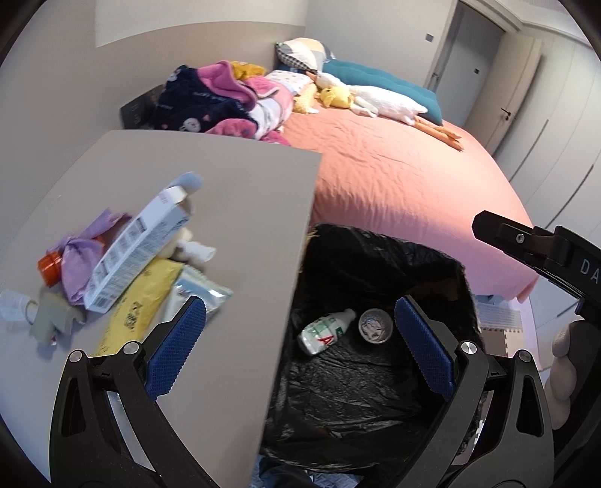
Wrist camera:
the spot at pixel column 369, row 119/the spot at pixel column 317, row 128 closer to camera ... the spot at pixel column 317, row 128
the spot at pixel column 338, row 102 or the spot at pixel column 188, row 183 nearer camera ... the spot at pixel column 188, row 183
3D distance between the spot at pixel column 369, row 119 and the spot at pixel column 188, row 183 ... 52.4 inches
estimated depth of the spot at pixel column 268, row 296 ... 8.4 inches
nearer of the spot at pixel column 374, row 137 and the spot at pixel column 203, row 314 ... the spot at pixel column 203, row 314
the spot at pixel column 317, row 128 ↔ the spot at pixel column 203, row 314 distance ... 43.1 inches
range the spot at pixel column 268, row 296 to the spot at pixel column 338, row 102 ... 53.3 inches
